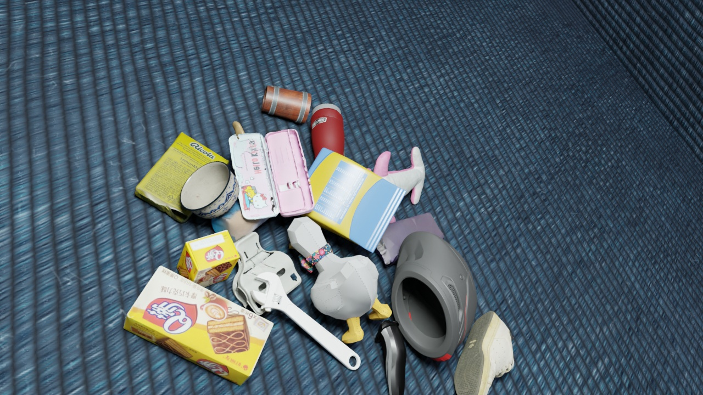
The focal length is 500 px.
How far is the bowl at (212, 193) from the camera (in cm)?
98.8
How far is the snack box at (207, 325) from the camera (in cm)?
88.6
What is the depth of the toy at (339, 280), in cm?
99.8
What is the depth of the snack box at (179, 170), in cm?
105.3
